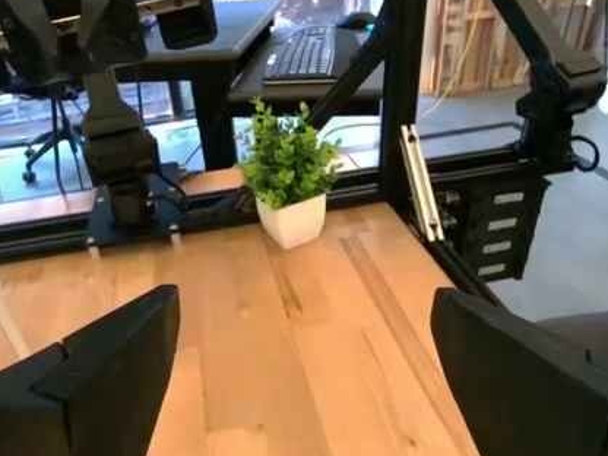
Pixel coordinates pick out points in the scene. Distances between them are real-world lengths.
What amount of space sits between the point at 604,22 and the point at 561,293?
241.9 cm

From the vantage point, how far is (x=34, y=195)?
2.571 metres

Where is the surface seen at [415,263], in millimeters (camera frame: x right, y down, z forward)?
(131, 43, 581)

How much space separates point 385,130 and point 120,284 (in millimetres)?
396

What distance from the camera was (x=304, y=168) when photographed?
0.552 metres

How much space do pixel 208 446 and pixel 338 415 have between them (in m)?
0.112

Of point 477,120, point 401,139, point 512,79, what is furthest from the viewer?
point 512,79

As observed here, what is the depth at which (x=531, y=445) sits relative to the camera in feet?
0.253

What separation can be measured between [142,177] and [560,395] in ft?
1.925

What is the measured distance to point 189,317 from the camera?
507mm

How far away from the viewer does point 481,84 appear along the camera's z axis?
12.131ft

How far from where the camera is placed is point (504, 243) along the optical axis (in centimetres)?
78.1

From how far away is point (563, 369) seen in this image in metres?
0.071

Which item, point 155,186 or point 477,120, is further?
point 477,120

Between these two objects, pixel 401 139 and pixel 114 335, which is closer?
pixel 114 335

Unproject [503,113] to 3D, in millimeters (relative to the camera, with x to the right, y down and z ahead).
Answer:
(1343, -781, 3332)

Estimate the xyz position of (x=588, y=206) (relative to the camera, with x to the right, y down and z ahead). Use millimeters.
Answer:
(1316, -100, 2321)

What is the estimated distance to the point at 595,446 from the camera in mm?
65

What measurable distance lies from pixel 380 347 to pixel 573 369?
41.3 centimetres

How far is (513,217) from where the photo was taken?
757mm

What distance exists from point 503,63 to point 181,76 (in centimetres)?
332.6

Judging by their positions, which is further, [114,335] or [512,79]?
[512,79]

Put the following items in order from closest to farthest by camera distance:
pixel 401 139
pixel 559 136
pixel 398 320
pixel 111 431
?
pixel 111 431, pixel 398 320, pixel 401 139, pixel 559 136
